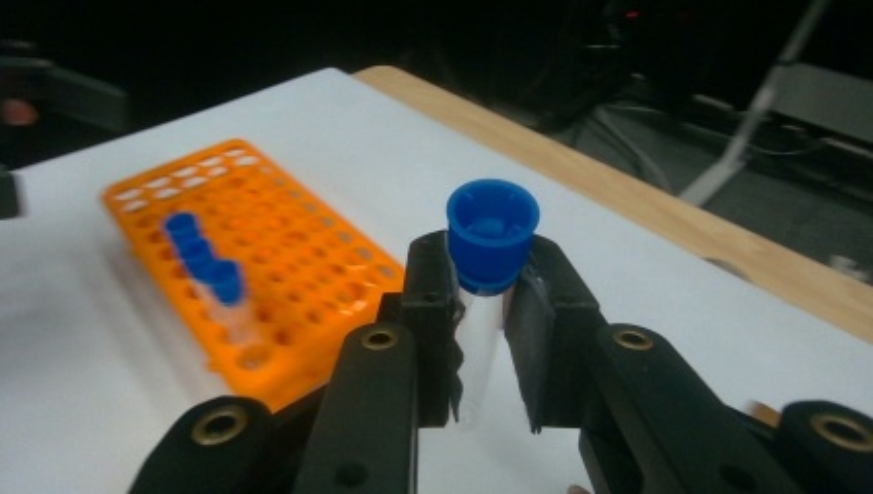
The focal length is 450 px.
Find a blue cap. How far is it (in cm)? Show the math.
Location: (225, 276)
Opposite edges: (220, 260), (228, 304)
Apparent size = √((228 - 220)² + (304 - 260)²) = 45 px
True size ≈ 2.1 cm
Depth = focal length · true size / apparent size = 450 · 2.1 / 45 = 21.0 cm
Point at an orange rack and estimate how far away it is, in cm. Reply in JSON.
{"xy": [320, 272], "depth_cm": 29.6}
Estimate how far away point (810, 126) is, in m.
1.690
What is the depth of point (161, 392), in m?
0.283
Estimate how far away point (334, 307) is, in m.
0.275
